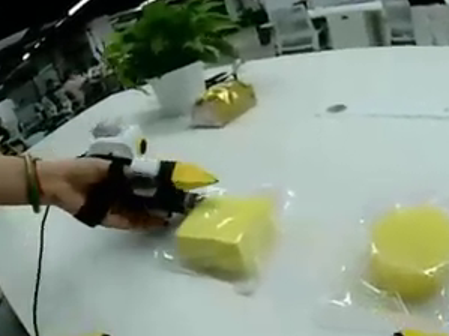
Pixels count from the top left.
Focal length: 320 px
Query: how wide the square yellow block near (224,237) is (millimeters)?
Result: about 103 millimeters
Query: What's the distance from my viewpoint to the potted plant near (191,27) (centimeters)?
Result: about 71.8 centimeters
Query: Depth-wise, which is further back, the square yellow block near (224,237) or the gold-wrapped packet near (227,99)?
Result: the gold-wrapped packet
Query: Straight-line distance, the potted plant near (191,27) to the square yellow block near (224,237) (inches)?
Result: about 25.5 inches
